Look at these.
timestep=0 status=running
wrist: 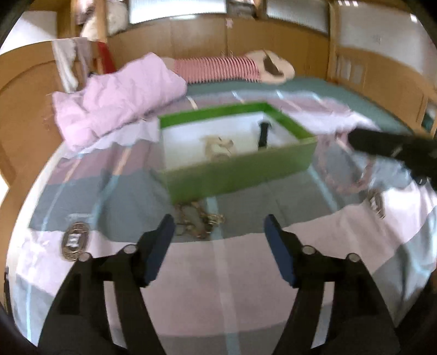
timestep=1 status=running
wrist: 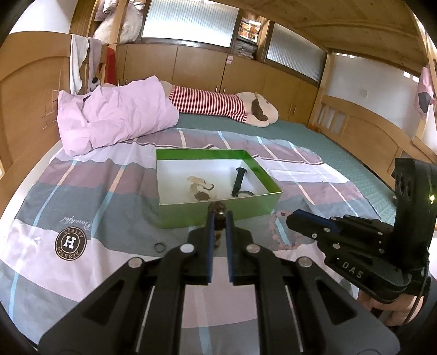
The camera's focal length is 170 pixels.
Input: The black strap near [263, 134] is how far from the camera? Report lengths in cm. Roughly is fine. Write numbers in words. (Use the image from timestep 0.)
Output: thirty-eight centimetres
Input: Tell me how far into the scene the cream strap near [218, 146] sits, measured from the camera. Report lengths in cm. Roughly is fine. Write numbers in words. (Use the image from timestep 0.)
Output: twenty-nine centimetres
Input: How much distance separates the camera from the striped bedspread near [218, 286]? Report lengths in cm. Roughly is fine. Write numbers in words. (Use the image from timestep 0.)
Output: seventeen centimetres
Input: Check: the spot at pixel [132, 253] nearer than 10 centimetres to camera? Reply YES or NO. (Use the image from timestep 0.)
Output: YES
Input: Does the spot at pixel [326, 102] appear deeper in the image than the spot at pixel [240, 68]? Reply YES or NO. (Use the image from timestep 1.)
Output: YES
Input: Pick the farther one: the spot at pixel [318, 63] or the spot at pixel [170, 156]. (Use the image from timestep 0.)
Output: the spot at pixel [318, 63]
